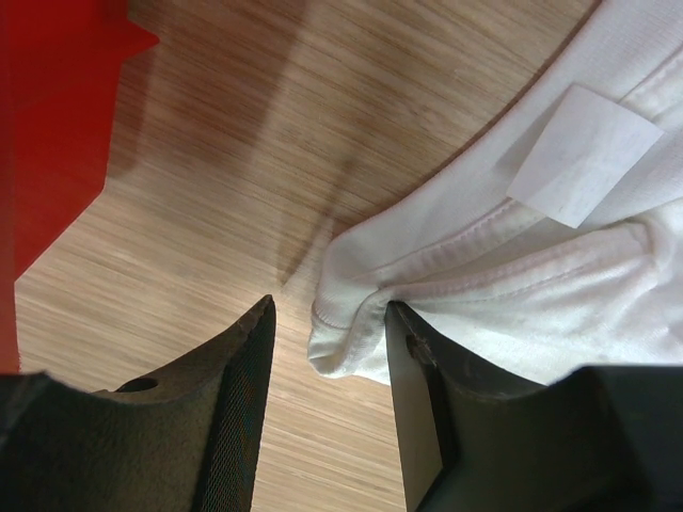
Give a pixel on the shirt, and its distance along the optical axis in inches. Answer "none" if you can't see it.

[502, 309], 5.5 inches

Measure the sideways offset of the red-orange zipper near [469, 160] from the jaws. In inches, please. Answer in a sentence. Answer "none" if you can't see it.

none

